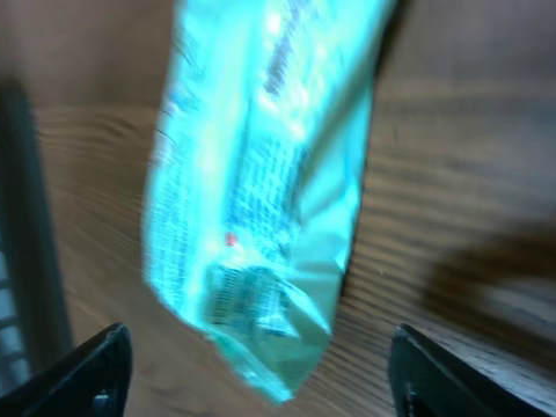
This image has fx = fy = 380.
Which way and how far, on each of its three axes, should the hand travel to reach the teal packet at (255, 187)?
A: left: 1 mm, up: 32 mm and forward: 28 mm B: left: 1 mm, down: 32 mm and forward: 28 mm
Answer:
A
